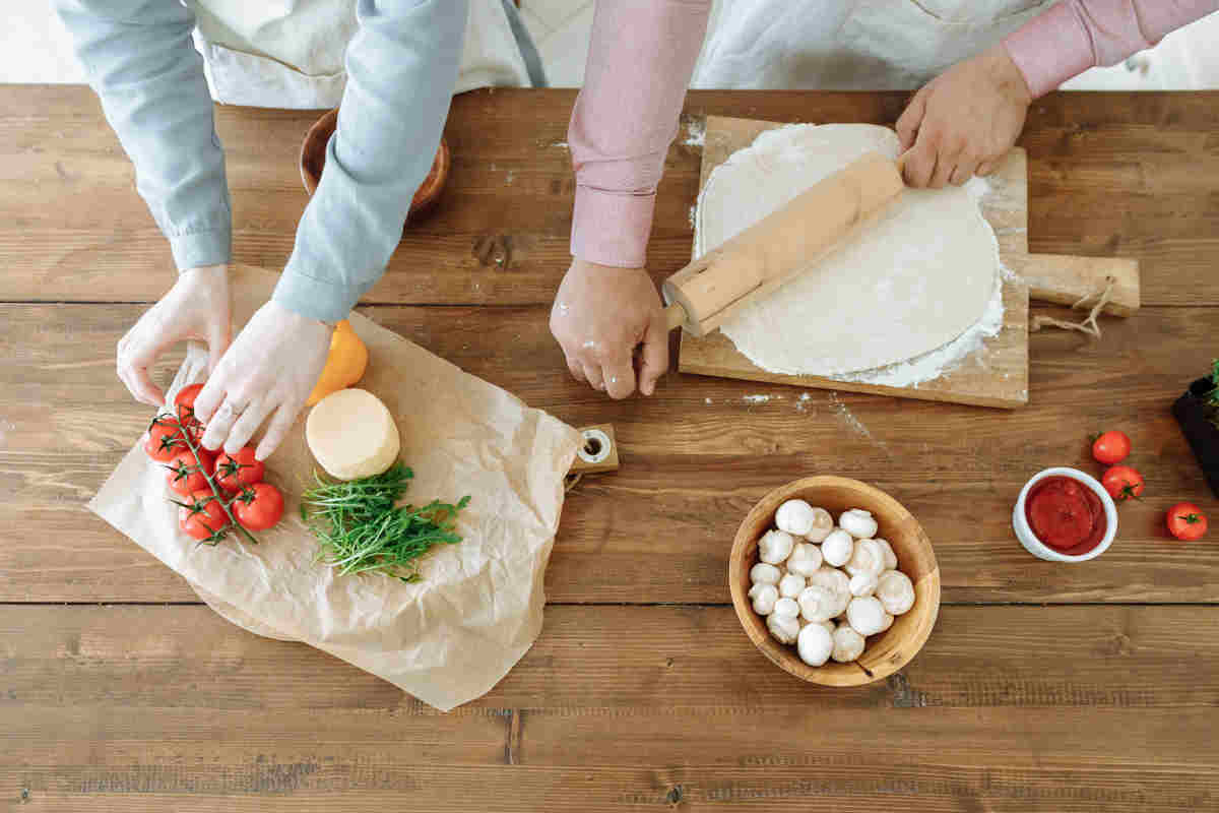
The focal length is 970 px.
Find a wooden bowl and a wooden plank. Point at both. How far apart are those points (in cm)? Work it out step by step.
Wooden bowl: pixel (908, 562), depth ≈ 69.6 cm
Wooden plank: pixel (958, 382), depth ≈ 76.8 cm
Difference across the image ≈ 14.5 cm
Depth difference = 76.8 - 69.6 = 7.2 cm
Distance = √(difference across the image² + depth difference²) = √(14.5² + 7.2²) = 16.2 cm
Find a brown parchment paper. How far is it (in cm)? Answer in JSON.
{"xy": [378, 607], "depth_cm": 70.4}
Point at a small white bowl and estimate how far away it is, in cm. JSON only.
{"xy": [1046, 549], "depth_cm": 71.9}
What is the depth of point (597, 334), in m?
0.730
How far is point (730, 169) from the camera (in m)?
0.836
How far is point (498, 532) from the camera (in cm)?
72.9
